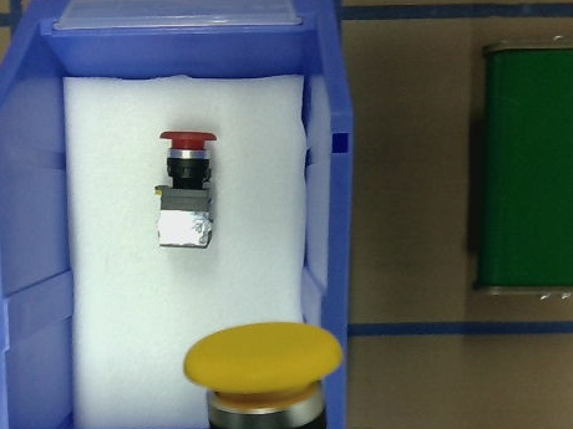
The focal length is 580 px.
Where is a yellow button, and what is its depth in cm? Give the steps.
Pixel: (259, 357)
Opposite edges: (184, 368), (340, 348)
Size in the image = √((340 - 184)² + (368 - 348)²) = 157 px
True size ≈ 4.0 cm
Distance = focal length × true size / size in the image = 580 × 4.0 / 157 = 14.8 cm
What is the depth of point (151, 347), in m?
0.431
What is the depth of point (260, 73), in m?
0.410
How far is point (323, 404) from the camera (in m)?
0.142
